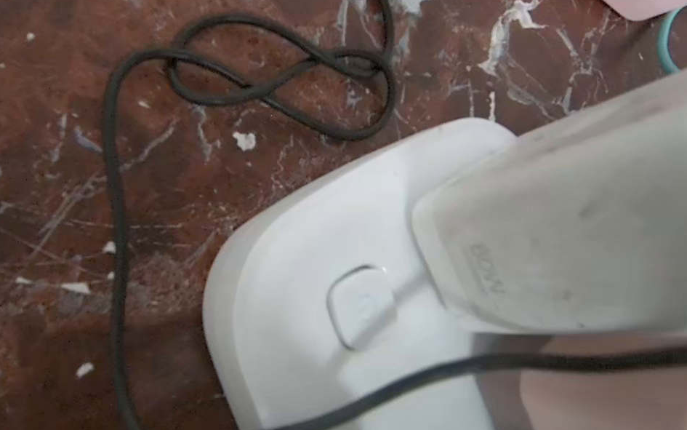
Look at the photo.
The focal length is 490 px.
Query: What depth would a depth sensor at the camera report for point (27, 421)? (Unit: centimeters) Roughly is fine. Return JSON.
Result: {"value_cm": 10}
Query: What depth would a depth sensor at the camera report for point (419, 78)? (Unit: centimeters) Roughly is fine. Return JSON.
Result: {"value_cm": 16}
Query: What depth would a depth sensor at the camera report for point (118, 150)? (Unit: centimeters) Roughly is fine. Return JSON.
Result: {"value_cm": 11}
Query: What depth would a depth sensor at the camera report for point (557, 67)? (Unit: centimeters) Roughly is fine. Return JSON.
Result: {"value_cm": 20}
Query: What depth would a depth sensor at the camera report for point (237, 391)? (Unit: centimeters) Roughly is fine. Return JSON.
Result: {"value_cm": 10}
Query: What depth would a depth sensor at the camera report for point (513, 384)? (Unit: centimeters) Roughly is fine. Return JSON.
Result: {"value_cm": 11}
